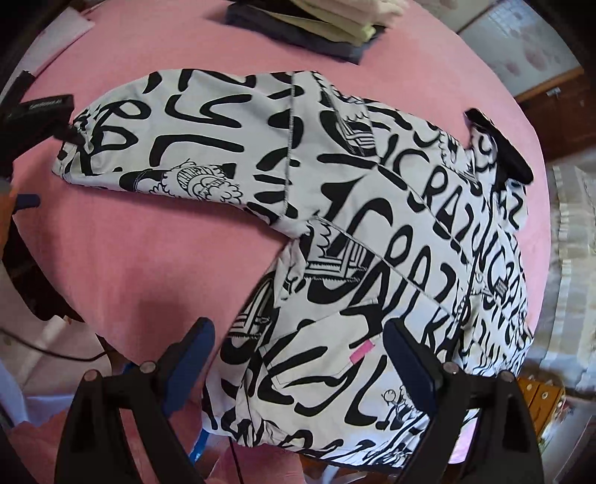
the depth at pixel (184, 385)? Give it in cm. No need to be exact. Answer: About 8 cm
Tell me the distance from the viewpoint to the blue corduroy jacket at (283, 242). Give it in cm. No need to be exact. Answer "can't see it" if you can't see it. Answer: can't see it
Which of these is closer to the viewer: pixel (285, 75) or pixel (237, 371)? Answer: Pixel (237, 371)
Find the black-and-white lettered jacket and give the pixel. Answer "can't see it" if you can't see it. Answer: (372, 231)
